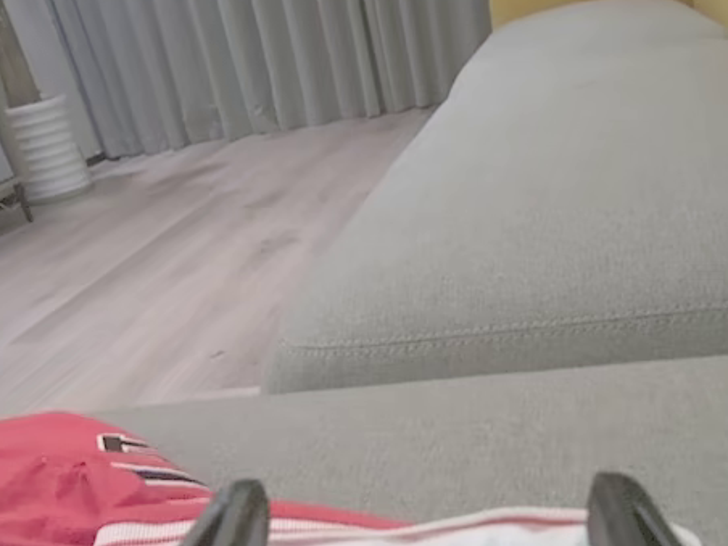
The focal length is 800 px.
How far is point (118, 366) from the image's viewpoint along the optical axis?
151.1 centimetres

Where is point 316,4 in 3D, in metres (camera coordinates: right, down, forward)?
(-0.190, -1.096, 3.633)

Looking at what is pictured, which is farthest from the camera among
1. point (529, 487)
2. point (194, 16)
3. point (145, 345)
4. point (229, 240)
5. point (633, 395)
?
point (194, 16)

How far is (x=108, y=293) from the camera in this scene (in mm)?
1986

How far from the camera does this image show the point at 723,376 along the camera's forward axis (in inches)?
13.27

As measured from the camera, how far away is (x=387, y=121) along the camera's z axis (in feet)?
11.40

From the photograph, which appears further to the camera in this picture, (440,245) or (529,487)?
(440,245)

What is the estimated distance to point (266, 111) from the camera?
3842 millimetres

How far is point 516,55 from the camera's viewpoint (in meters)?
1.62

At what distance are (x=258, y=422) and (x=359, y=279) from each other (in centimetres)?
24.7

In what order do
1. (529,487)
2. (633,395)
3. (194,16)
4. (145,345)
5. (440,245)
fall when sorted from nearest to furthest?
1. (529,487)
2. (633,395)
3. (440,245)
4. (145,345)
5. (194,16)

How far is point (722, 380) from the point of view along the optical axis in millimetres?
330

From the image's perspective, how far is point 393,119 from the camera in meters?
3.44

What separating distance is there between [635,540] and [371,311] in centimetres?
48.4

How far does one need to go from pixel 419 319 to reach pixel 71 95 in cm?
375.3

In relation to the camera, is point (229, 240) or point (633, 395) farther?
point (229, 240)

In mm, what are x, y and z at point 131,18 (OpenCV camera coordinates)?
(-1014, -1088, 3854)

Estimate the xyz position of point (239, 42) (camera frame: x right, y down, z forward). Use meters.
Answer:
(-0.533, -0.972, 3.765)

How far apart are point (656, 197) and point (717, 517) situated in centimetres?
41.0

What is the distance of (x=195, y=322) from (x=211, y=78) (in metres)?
2.41

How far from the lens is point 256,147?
3.52 m

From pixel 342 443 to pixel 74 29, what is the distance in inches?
156.99

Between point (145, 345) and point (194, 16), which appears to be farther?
point (194, 16)
